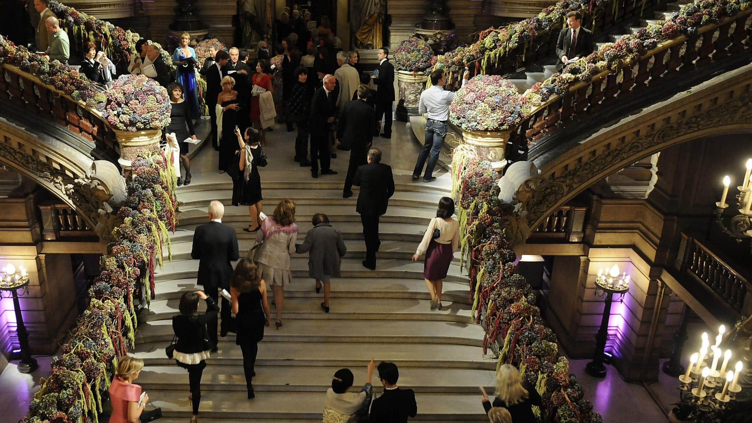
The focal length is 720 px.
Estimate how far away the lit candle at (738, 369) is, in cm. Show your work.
Edges: (742, 361), (732, 392)
True span ≈ 31.2 cm
Span in the image = √((742 − 732)² + (392 − 361)²) = 33 px
Depth = focal length × true span ÷ span in the image = 720 × 31.2 ÷ 33 = 680.7 cm
